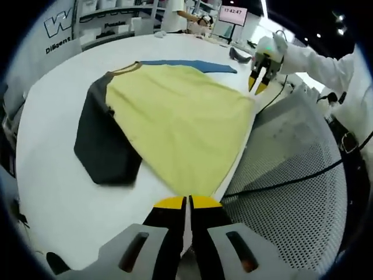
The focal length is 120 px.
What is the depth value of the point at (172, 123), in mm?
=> I'd say 228 millimeters.
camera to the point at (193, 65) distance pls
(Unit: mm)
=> It's about 435 millimeters away.
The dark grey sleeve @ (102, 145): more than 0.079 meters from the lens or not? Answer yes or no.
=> Yes.
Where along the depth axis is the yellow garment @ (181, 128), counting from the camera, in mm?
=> Somewhere near 226 millimeters.
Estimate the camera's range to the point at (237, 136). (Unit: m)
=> Estimated at 0.246 meters.
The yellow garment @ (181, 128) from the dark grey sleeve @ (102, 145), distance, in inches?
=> The distance is about 5.7 inches.
